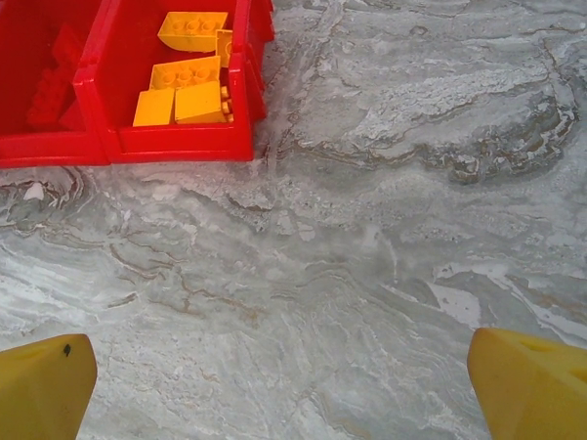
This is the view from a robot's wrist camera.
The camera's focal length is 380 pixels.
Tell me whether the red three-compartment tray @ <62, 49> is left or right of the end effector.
My answer: left.
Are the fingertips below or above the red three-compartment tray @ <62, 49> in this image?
The fingertips appear below the red three-compartment tray @ <62, 49> in the image.
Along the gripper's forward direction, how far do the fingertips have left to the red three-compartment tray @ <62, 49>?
Something like 34.6 cm.
